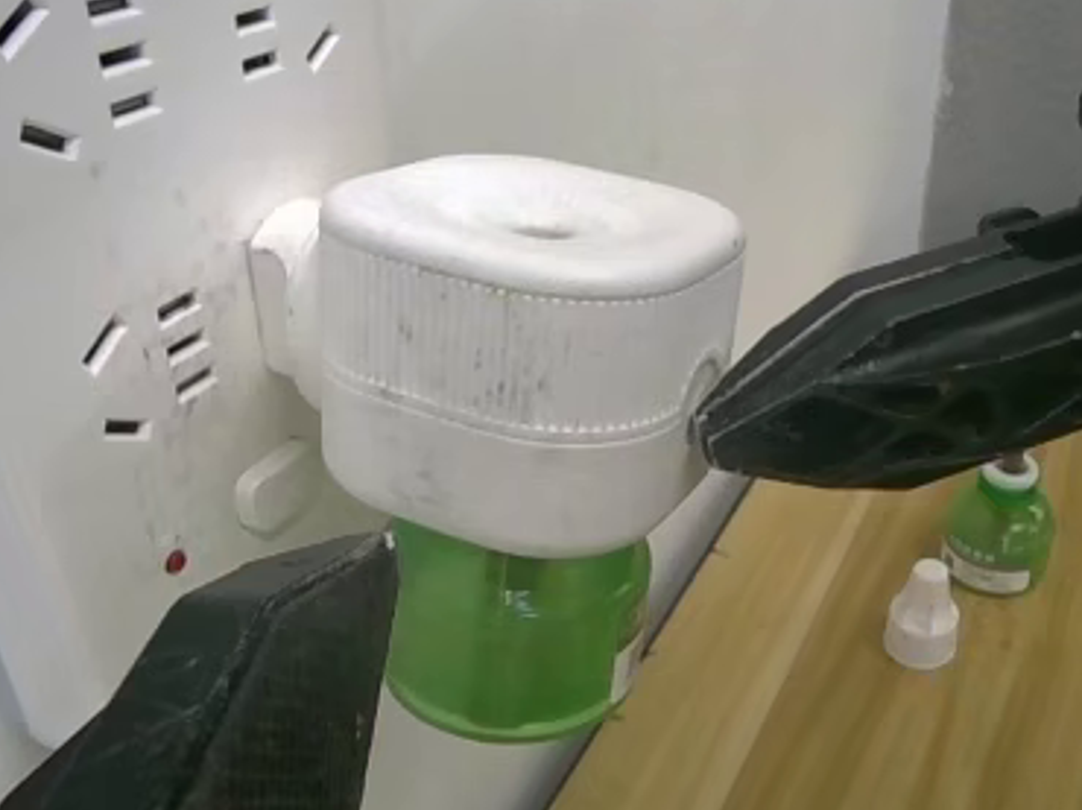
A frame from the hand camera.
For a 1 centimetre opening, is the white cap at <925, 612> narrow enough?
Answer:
no
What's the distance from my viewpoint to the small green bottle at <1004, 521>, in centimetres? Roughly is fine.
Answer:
I'd say 47 centimetres.
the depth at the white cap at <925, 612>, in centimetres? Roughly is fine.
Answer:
The depth is 44 centimetres.
